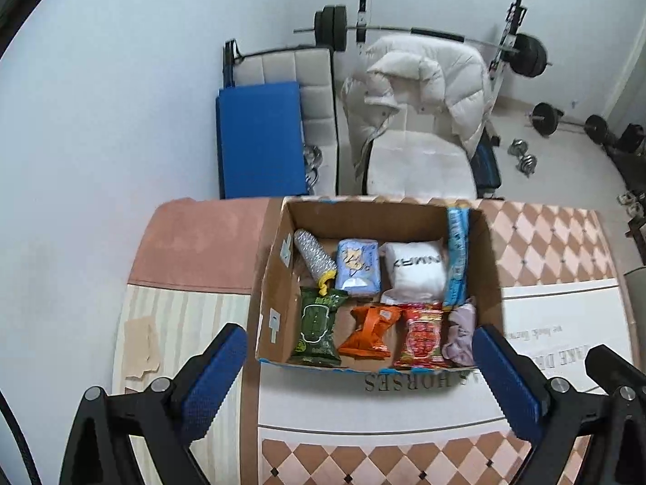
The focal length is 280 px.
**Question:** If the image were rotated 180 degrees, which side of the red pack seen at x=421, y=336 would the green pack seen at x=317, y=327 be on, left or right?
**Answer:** right

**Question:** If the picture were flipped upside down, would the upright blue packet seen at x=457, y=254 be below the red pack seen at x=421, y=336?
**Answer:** yes

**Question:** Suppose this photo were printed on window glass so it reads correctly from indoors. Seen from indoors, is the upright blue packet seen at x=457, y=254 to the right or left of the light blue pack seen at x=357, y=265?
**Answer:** right

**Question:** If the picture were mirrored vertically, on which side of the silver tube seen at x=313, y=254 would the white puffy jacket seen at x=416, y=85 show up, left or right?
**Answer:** right

